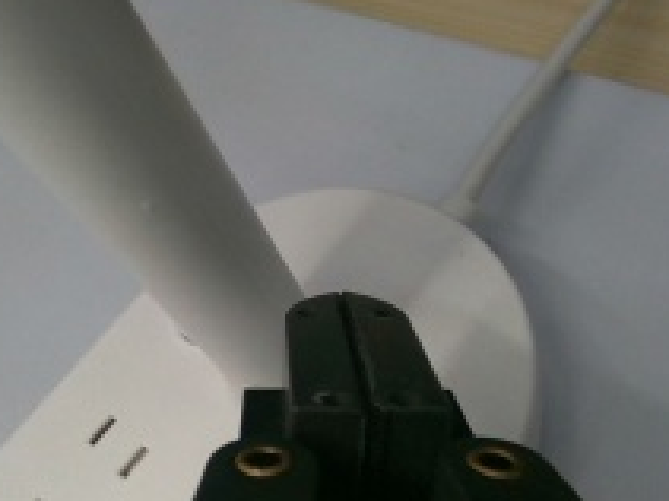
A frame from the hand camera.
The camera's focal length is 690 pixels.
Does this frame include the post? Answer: Yes.
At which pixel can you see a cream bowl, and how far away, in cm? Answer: No cream bowl in this image.
